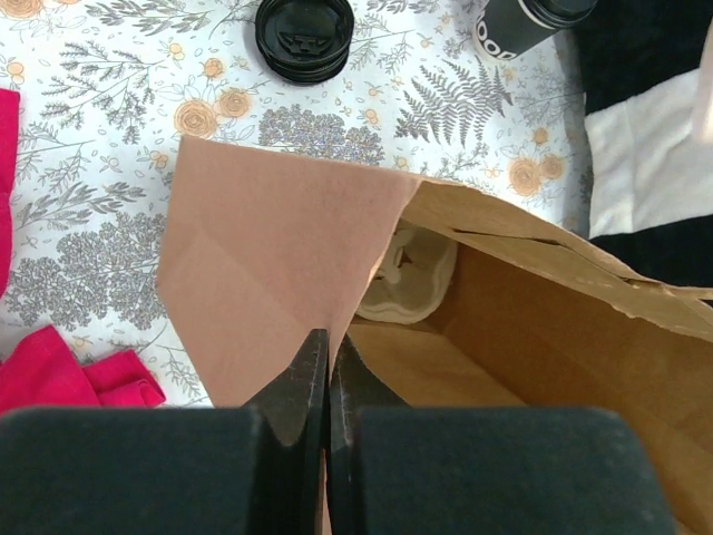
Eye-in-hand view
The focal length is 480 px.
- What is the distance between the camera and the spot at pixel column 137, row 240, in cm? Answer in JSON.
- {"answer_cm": 43.1}
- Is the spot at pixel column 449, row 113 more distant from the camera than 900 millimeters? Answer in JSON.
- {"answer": false}
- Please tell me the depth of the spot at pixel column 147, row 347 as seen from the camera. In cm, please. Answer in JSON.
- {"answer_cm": 42.7}
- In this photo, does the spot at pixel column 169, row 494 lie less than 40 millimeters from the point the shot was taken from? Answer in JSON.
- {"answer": true}
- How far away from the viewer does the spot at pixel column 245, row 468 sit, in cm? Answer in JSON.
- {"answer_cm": 3.4}
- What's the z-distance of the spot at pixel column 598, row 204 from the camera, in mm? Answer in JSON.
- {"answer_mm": 536}
